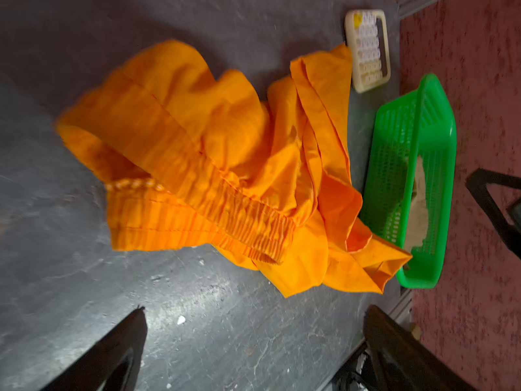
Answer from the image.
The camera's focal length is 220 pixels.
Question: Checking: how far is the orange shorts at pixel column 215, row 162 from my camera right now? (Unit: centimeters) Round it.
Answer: It's roughly 18cm from the lens.

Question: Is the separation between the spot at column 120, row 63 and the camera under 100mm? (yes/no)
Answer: no

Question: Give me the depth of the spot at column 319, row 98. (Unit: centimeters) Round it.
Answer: Somewhere near 29cm.

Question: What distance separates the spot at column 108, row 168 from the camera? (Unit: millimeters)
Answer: Roughly 160mm from the viewpoint.

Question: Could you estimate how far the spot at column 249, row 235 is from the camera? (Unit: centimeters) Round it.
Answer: 19cm from the camera.

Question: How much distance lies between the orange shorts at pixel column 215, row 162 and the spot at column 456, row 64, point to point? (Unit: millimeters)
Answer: roughly 670mm

